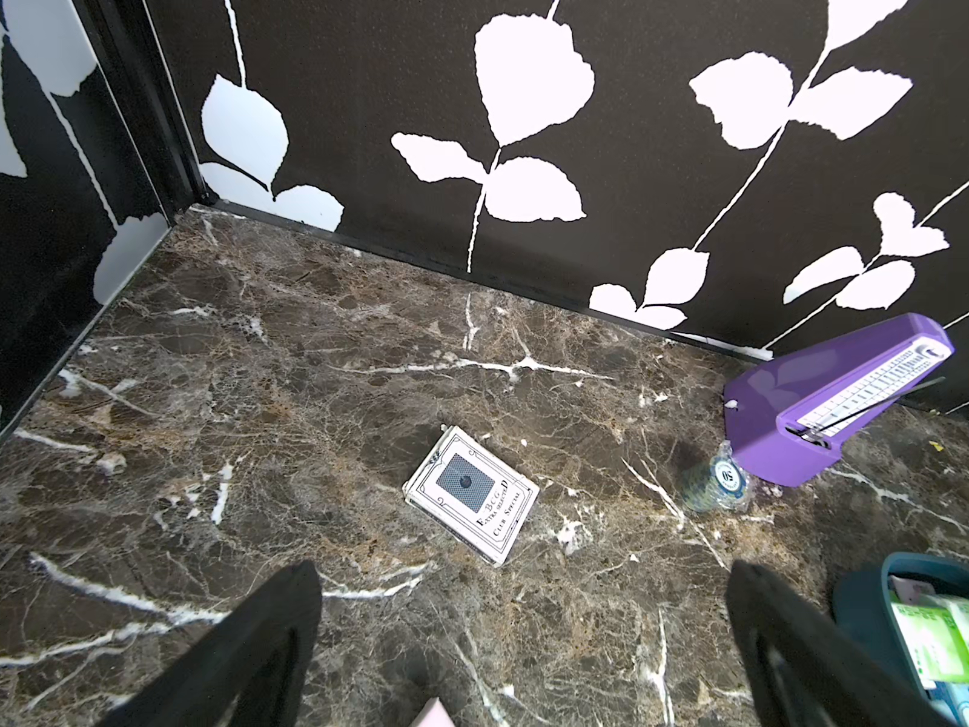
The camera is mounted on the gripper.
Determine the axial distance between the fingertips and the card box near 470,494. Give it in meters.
In the pointing direction, the distance still to close between the jaws and the card box near 470,494 is 0.180 meters.
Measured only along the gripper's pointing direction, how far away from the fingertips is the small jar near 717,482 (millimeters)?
The small jar near 717,482 lies ahead of the gripper tips, along the gripper axis, by 220 millimeters.
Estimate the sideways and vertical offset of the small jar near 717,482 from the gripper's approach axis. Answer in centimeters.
In gripper coordinates, pointing the fingers straight at the small jar near 717,482 calls for a shift of 17.1 centimeters to the right and 17.9 centimeters down.
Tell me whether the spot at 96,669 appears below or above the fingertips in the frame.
In the frame, the spot at 96,669 is below the fingertips.
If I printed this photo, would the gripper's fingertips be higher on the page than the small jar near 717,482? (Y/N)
N.
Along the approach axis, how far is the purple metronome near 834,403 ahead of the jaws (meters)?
The forward distance from the fingertips along the tool axis to the purple metronome near 834,403 is 0.266 meters.
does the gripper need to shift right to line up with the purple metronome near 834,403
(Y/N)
Y
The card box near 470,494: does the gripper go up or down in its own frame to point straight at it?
In the gripper frame, the vertical direction toward the card box near 470,494 is down.
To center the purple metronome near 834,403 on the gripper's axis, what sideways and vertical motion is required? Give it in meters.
To line the gripper up with the purple metronome near 834,403 in its own frame, it should move 0.291 meters to the right and 0.130 meters down.
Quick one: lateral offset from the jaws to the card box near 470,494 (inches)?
Measured sideways from the fingers, the position of the card box near 470,494 is 1.9 inches to the left.
